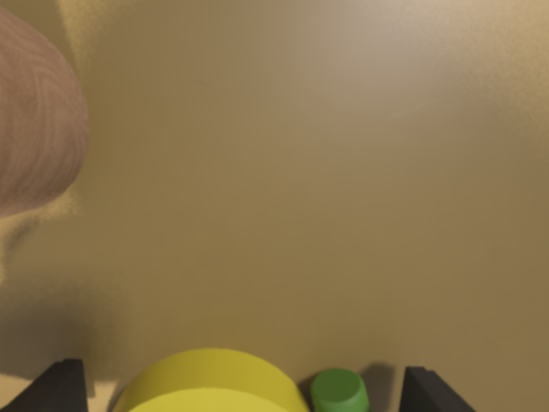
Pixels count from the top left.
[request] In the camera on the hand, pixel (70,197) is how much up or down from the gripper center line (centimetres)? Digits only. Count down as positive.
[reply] -5.9
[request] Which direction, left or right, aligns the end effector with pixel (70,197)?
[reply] left
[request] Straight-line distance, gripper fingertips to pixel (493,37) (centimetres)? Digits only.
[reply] 12.3
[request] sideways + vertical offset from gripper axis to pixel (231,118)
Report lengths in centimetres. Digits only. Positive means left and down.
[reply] (+0.3, -8.1)
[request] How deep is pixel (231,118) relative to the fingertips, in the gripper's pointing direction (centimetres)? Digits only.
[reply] 0.9
